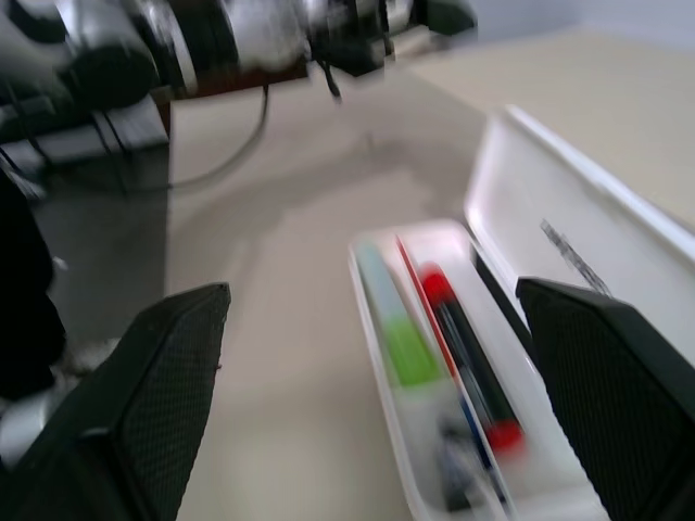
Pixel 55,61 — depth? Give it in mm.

265 mm.

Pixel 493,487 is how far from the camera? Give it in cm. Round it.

18 cm.

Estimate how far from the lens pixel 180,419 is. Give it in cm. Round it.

7 cm.

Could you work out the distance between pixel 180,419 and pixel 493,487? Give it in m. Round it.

0.16 m.

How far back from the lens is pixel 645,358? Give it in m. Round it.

0.06 m.

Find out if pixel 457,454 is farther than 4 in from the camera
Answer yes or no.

Yes.

